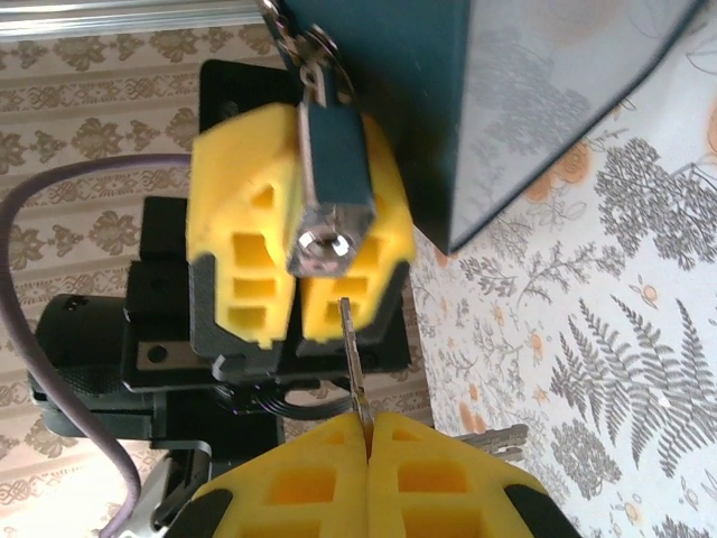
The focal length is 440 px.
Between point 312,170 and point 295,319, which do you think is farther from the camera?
point 295,319

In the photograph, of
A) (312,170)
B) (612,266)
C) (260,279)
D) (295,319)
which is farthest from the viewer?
(612,266)

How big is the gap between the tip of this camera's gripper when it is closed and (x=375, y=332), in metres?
0.045

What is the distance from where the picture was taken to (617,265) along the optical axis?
241 mm

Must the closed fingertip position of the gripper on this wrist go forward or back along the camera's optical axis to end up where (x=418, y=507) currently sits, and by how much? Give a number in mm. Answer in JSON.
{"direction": "back", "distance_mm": 35}

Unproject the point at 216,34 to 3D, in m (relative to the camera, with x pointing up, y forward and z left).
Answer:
(0.372, 0.687, 0.230)

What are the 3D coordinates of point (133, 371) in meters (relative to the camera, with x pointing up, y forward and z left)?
(-0.034, 0.143, 0.075)

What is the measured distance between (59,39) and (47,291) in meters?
0.379

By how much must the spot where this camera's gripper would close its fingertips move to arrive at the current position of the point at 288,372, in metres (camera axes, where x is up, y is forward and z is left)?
(0.001, 0.051, 0.025)

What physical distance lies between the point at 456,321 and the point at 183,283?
0.391 meters

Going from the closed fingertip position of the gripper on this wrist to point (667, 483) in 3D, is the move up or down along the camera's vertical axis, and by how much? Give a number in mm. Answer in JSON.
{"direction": "down", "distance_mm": 80}

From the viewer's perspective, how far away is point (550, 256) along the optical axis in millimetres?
301

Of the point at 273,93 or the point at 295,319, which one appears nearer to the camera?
the point at 295,319

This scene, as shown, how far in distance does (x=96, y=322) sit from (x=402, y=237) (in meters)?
0.165

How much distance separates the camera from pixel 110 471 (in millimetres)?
663

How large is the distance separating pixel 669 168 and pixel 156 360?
0.230 m

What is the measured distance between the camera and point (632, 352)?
0.241 metres

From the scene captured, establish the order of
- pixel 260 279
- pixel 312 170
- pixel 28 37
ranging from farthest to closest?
1. pixel 28 37
2. pixel 260 279
3. pixel 312 170

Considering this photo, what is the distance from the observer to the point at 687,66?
0.182 metres

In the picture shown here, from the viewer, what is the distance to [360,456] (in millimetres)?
72

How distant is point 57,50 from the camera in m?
0.649

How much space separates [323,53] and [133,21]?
0.724 meters

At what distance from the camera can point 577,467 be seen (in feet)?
1.030

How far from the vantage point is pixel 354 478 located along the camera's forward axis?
0.066 meters

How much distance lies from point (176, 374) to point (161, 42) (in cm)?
70.1

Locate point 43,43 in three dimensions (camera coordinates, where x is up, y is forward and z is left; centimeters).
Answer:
(33.6, 64.5, 47.5)
